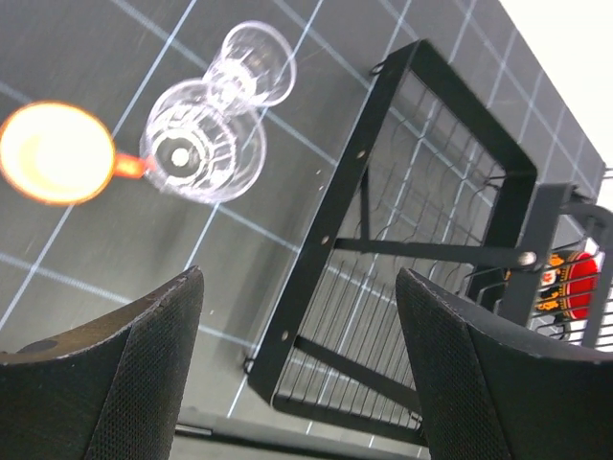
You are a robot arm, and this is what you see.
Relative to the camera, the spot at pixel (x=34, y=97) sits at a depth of 27.3 centimetres.
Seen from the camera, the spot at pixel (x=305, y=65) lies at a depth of 40.0 centimetres.
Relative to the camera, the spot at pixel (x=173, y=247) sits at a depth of 33.3 centimetres.
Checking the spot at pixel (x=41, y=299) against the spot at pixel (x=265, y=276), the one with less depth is the spot at pixel (x=41, y=299).
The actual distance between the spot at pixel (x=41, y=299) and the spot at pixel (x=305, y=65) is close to 32.5 centimetres.
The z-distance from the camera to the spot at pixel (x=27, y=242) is 27.4 centimetres.
